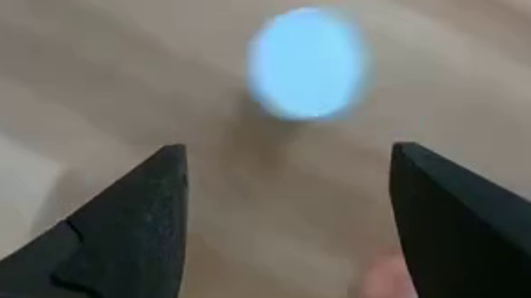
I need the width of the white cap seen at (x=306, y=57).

I'd put it at 2.8 centimetres.

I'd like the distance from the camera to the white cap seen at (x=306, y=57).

13.7 centimetres.

